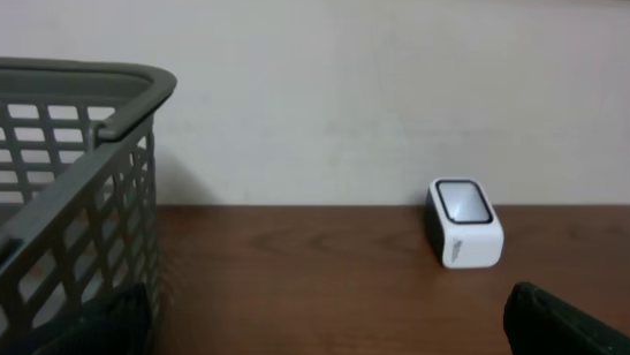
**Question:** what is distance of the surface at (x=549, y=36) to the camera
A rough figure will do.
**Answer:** about 55 centimetres

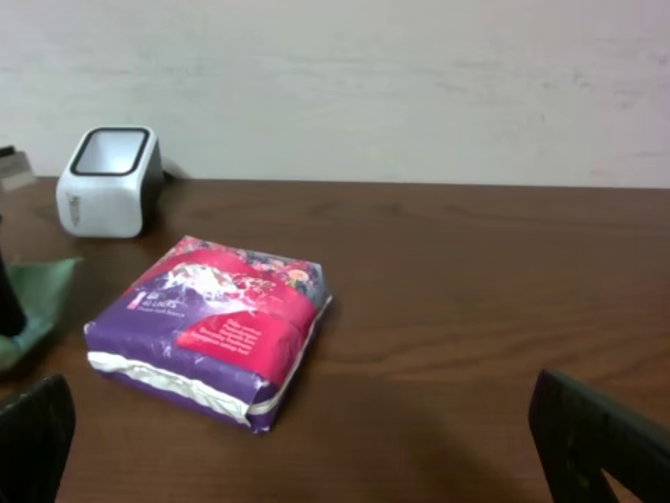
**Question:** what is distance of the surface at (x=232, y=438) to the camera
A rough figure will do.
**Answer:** about 27 centimetres

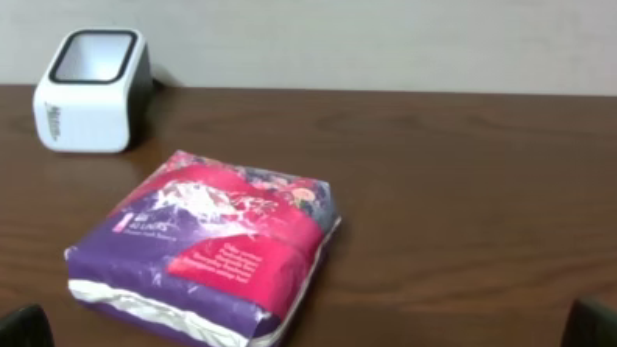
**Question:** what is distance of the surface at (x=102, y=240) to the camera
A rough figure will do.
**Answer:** about 29 centimetres

